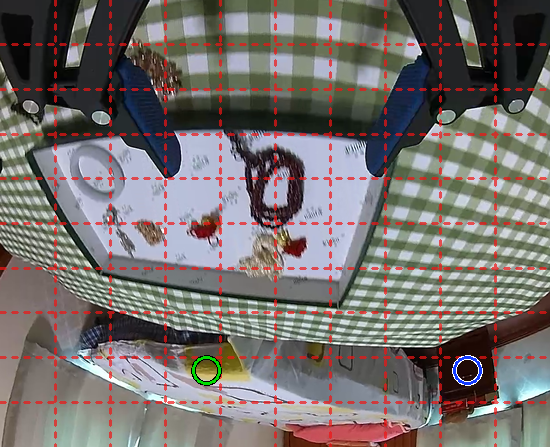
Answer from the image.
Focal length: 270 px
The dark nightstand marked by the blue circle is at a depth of 137 cm.
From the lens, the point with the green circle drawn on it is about 56 cm away.
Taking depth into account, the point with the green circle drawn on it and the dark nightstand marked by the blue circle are 187 cm apart.
